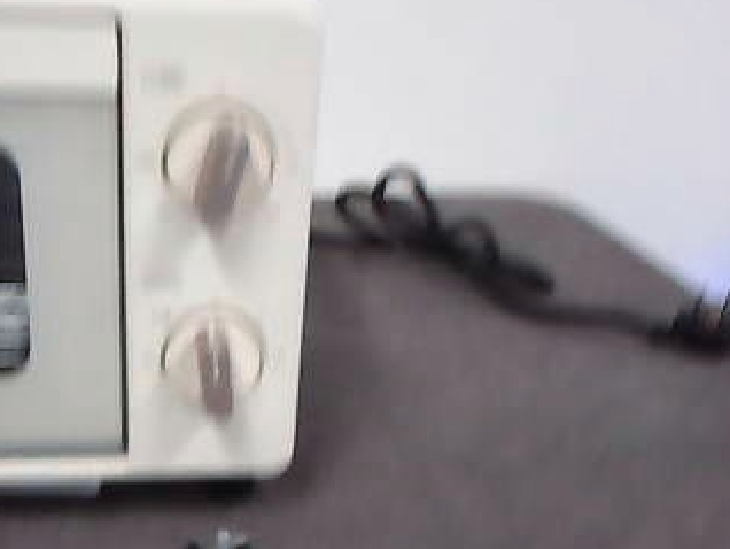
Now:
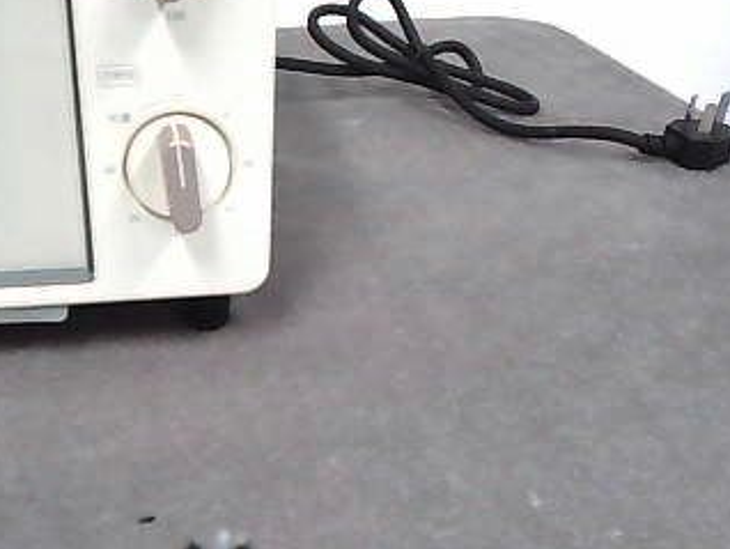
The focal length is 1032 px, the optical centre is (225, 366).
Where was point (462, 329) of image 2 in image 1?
[477, 513]
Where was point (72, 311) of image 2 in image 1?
[105, 486]
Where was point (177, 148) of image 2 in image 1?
[213, 347]
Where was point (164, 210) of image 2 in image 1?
[197, 399]
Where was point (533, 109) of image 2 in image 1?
[548, 289]
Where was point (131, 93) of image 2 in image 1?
[173, 298]
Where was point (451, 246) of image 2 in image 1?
[467, 426]
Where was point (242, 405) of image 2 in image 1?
out of view
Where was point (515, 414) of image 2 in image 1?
out of view
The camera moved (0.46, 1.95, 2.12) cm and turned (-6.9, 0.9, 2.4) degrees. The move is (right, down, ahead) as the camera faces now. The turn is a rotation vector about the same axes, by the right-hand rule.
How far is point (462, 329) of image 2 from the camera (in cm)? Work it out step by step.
Match in image 1: (477, 513)
Lens distortion: small
Corrected for the turn = (477, 513) rotated by (6.9, -0.9, -2.4) degrees = (461, 377)
Disparity in y = 377 - 329 = 48 px
Pixels from centre = 377 - 366 = 11 px
Depth = (focal length · move down - pixels from centre · move ahead) / disparity = (1032 · 1.95 - 11 · 2.12) / 48 = (2012.4 - 23.32) / 48 = 1989.08 / 48 = 41.4 cm
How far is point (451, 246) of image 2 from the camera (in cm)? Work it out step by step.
Match in image 1: (467, 426)
Lens distortion: small
Corrected for the turn = (467, 426) rotated by (6.9, -0.9, -2.4) degrees = (450, 292)
Disparity in y = 292 - 246 = 46 px
Pixels from centre = 292 - 366 = -74 px
Depth = (focal length · move down - pixels from centre · move ahead) / disparity = (1032 · 1.95 - (-74) · 2.12) / 46 = (2012.4 - (-156.88)) / 46 = 2169.28 / 46 = 47.2 cm
